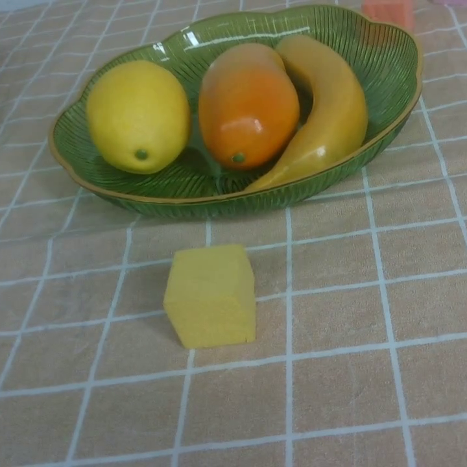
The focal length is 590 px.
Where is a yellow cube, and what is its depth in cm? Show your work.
Location: (211, 287)
Edge pixels: (203, 248), (215, 346)
Size in the image = sqrt((215 - 203)**2 + (346 - 248)**2) = 99 px
Physical size ~ 4.7 cm
Depth = focal length * physical size / size in the image = 590 * 4.7 / 99 = 28.0 cm
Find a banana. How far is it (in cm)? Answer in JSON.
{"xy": [329, 137], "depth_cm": 34.0}
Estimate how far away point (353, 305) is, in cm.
29.1
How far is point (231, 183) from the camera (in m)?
0.379
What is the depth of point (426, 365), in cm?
25.9
